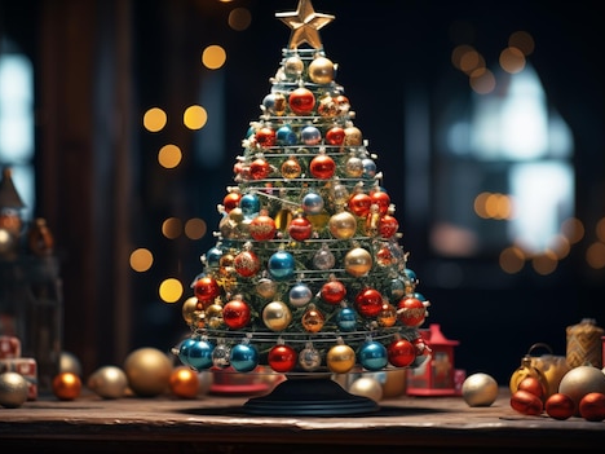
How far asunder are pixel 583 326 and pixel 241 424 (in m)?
1.12

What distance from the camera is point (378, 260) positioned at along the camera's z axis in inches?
177

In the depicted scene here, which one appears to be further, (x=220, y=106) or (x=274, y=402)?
(x=220, y=106)

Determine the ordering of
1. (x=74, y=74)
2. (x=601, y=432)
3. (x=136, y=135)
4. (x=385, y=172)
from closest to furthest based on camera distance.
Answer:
(x=601, y=432) → (x=74, y=74) → (x=136, y=135) → (x=385, y=172)

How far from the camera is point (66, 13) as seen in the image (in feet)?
20.7

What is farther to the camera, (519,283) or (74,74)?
(519,283)

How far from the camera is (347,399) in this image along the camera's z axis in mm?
4524

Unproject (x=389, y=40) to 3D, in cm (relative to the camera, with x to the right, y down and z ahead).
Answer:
(48, -102, 918)

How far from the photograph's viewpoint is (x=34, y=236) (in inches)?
209

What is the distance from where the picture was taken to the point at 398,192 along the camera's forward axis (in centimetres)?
903

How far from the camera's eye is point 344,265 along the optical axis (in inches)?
176

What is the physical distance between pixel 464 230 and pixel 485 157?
449 millimetres

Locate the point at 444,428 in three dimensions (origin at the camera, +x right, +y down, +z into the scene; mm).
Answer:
(355, 506, 4205)

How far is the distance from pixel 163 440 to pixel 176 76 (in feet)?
12.5

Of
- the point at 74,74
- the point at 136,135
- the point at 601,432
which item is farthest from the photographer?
the point at 136,135

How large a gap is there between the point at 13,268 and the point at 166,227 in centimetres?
239

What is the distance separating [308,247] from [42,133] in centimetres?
216

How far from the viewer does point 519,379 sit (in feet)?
15.3

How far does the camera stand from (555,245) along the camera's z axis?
9.57 m

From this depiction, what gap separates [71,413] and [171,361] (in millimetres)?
678

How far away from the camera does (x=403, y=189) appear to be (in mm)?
9078

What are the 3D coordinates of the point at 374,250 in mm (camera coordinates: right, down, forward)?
(194, 63, 4522)
